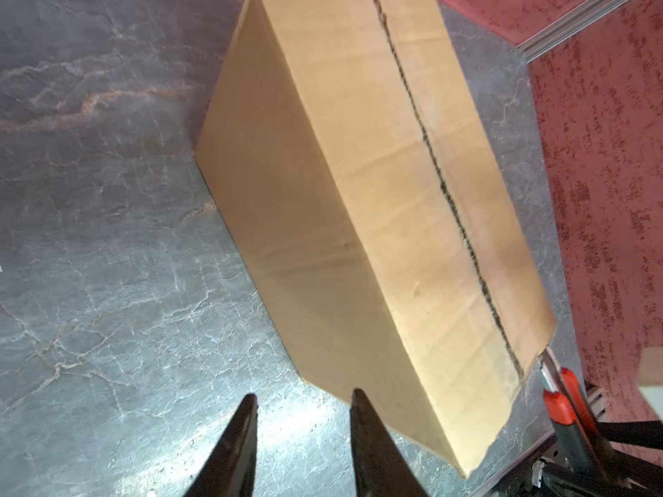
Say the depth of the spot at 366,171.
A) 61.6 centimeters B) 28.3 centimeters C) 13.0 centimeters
C)
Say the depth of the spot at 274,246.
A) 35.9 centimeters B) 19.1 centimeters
B)
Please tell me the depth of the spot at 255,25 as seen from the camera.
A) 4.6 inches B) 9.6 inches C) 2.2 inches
A)
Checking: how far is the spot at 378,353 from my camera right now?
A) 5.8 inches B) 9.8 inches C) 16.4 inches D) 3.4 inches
A)
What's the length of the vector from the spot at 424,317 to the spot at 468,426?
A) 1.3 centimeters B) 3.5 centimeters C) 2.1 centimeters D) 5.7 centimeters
D)
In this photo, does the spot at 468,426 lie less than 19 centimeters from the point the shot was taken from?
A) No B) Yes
B)
